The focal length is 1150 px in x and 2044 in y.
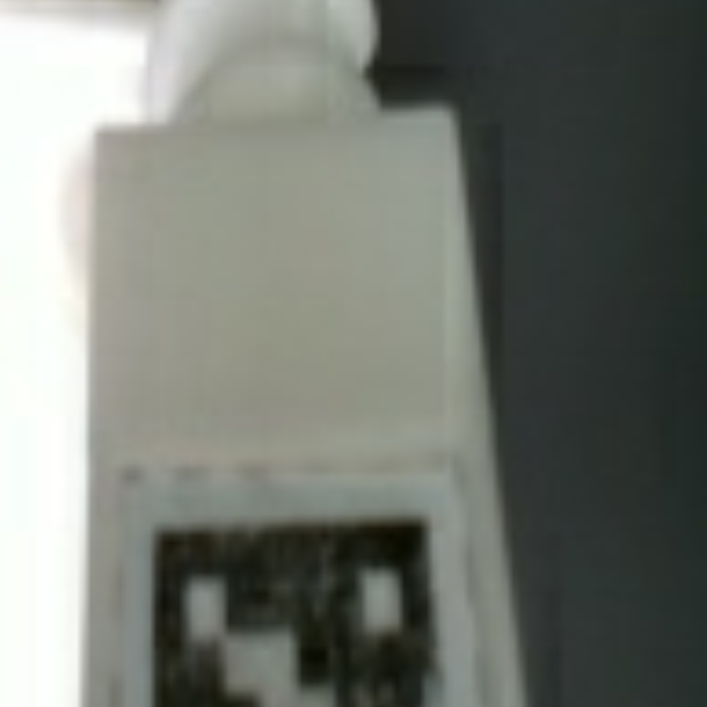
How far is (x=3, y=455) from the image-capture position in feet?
0.776

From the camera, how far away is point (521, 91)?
0.811ft

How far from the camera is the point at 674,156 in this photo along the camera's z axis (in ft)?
0.836

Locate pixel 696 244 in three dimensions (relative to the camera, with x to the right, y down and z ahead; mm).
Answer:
(73, -13, 258)

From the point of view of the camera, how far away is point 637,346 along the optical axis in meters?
0.259

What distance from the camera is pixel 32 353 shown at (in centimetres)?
23.5

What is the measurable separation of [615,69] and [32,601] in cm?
13.9

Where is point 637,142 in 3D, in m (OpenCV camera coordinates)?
(0.060, -0.025, 0.253)

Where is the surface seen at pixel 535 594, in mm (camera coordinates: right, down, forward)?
(40, 30, 263)

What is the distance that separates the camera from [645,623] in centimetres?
26.8

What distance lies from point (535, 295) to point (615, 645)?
5.0 centimetres

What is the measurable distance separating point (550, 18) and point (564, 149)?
1.6cm

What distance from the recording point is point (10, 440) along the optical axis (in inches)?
9.31

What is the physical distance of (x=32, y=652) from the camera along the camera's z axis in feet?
0.799

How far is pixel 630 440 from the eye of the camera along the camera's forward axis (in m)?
0.262
